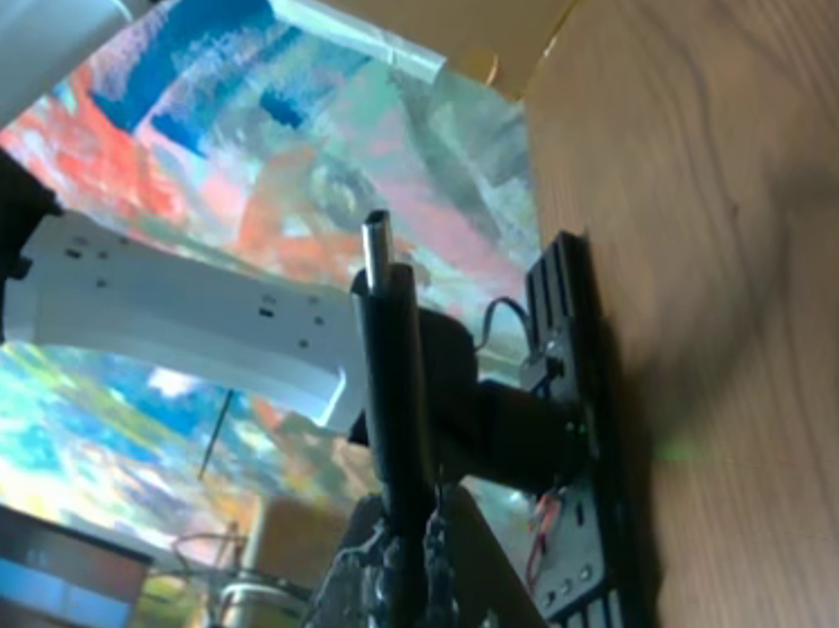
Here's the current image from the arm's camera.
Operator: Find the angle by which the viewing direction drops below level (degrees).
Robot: 16°
